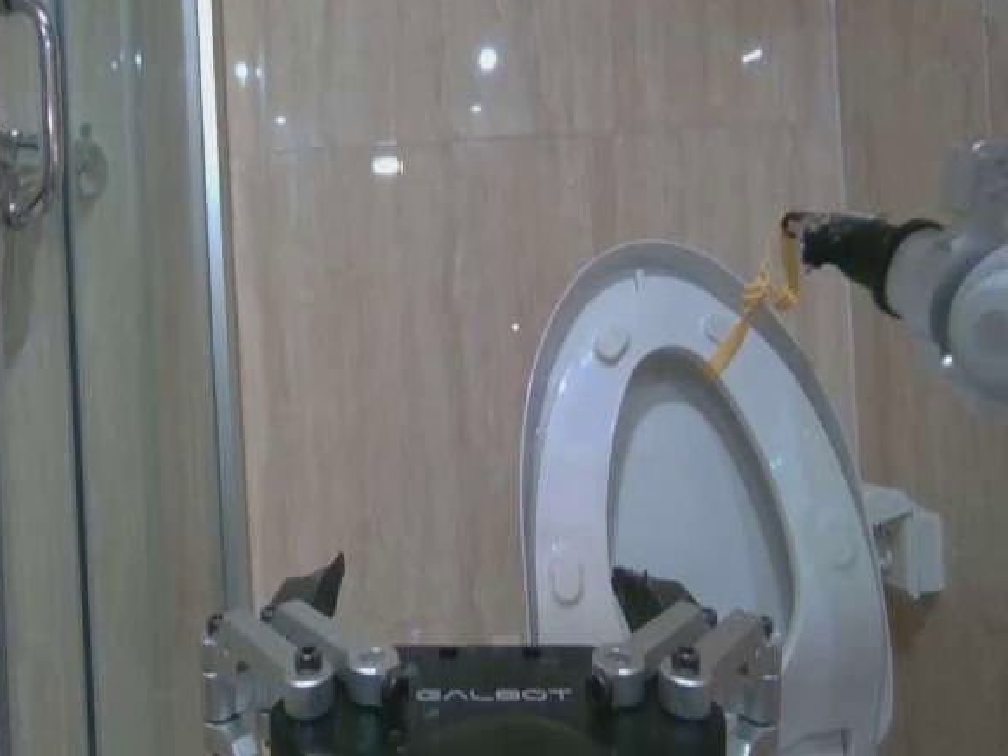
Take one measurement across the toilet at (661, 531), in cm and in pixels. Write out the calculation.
Real size ~ 37.4 cm
Opposite edges: (522, 541), (865, 518)
Size in pixels = sqrt((865 - 522)**2 + (541 - 518)**2) = 344 px
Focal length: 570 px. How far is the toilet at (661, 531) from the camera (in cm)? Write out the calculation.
Distance from the camera = focal length * real size / size in pixels = 570 * 37.4 / 344 = 62.0 cm
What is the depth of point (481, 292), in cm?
93.2
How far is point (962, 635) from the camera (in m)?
0.80
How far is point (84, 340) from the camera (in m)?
0.51
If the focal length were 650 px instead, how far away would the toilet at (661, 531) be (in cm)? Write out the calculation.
Distance from the camera = focal length * real size / size in pixels = 650 * 37.4 / 344 = 70.7 cm
